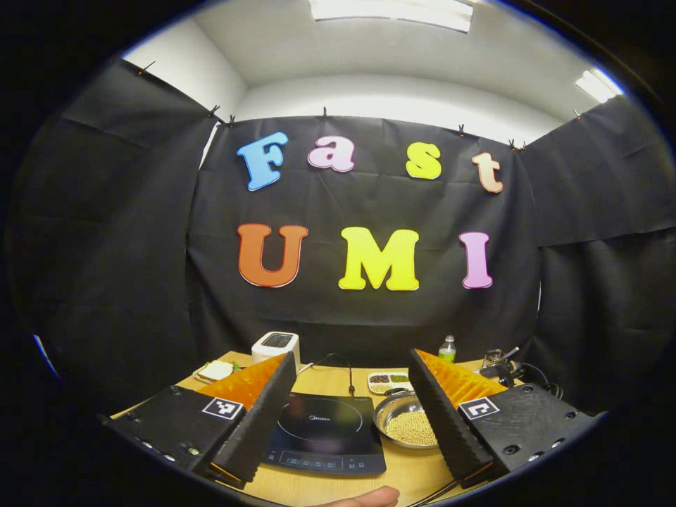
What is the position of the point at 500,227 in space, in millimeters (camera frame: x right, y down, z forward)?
(769, -144, 866)

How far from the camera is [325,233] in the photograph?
3.117 ft

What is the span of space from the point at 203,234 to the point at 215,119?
0.77m

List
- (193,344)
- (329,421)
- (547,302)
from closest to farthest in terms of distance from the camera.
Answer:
(329,421) < (547,302) < (193,344)

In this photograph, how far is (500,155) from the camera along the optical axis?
0.94 meters

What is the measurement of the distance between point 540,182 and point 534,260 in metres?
0.52

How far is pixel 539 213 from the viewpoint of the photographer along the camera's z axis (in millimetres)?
814

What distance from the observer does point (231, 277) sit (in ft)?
2.97

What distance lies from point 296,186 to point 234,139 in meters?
0.51

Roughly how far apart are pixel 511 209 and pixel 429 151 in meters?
0.56

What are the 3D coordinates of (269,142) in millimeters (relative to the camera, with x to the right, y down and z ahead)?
(-358, -633, 977)

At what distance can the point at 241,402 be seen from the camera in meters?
0.07

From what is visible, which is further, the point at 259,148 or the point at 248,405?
the point at 259,148

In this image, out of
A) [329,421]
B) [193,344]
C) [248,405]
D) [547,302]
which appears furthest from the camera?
[193,344]

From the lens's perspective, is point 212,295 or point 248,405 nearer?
point 248,405

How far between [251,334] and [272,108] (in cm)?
162.5

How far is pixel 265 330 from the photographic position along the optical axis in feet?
2.91

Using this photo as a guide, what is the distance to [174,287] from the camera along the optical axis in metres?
0.81

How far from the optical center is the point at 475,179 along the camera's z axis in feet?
3.09

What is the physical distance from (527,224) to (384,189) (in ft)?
2.54

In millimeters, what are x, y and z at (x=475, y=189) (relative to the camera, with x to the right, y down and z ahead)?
(674, -369, 923)

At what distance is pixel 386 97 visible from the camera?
1216 mm
